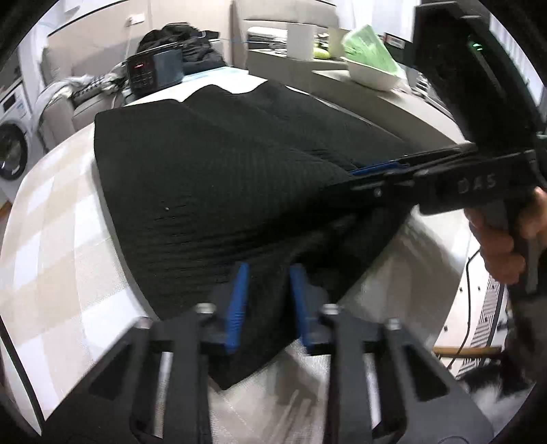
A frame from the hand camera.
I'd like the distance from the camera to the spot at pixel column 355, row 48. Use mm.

296 mm

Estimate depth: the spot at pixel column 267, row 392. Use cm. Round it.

10 cm

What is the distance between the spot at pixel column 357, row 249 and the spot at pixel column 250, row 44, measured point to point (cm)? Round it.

263 cm

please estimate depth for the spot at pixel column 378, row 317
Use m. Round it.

0.13 m

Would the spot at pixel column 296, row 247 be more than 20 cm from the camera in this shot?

no

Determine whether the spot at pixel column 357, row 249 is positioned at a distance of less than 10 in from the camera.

yes

